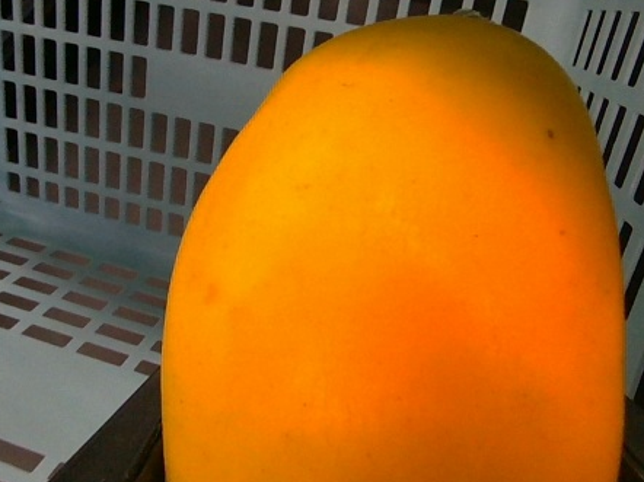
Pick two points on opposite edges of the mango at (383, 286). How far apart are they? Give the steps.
Actual size ≈ 5.4 cm
Edges: (171, 286), (622, 286)
Size in pixels = 622 - 171 = 451 px
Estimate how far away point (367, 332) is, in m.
0.061
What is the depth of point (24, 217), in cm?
35.9
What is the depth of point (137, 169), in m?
0.337
